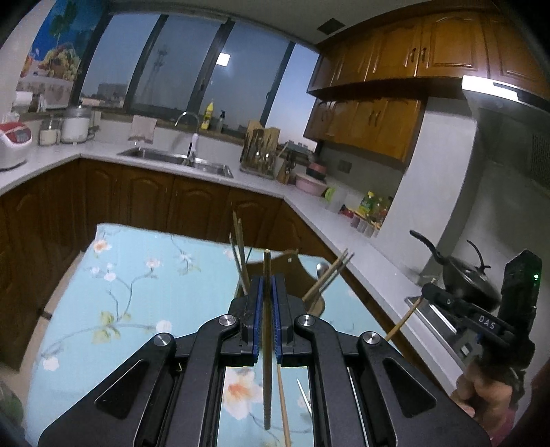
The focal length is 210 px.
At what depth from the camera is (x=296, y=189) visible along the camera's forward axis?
172.2 centimetres

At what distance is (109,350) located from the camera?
0.226 metres

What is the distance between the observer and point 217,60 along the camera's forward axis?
1.461 m

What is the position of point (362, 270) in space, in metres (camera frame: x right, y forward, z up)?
(0.351, 0.693, -0.160)

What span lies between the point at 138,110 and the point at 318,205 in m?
1.743

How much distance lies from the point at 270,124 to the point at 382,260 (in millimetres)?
1562

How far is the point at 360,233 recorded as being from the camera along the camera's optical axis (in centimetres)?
113.6

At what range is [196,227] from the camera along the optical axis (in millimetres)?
1344

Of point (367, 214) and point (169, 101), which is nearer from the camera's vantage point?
point (367, 214)

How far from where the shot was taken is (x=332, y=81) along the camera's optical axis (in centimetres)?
128.3

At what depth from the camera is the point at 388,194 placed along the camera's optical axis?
120.1 cm

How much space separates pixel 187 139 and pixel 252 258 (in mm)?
1369

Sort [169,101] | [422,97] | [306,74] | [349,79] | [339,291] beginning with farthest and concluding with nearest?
[306,74] → [169,101] → [349,79] → [422,97] → [339,291]

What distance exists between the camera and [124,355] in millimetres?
234

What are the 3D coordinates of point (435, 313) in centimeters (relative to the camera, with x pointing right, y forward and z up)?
(60.2, 52.2, -30.8)

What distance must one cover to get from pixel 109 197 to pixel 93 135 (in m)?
0.788

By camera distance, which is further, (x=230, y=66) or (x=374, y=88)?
(x=230, y=66)
